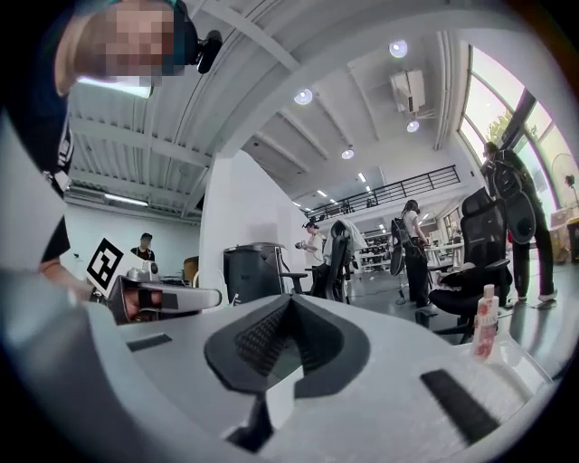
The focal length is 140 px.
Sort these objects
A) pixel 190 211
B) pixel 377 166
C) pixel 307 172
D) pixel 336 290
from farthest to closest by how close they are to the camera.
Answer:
pixel 307 172, pixel 377 166, pixel 190 211, pixel 336 290

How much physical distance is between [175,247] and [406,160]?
8.710m

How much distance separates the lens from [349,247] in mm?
1152

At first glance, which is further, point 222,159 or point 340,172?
point 340,172

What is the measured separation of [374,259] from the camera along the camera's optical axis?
507.5 centimetres

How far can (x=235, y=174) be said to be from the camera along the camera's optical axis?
2718mm

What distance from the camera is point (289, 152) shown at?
5.814 metres

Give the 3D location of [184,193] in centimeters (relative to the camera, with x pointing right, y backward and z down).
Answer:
(-269.6, -288.0, -86.1)

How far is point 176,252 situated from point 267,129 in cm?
531.7

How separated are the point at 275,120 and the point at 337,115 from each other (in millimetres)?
2339

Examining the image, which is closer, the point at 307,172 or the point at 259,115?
the point at 259,115

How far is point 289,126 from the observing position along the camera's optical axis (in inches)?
180.37

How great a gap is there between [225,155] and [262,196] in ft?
4.880

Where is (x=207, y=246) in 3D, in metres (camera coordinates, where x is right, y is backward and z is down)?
(-0.929, -1.379, 0.217)

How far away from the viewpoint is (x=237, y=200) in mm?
2530

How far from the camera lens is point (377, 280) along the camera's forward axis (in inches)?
132.22

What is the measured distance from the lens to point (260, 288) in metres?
1.265

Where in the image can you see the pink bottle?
(487, 322)
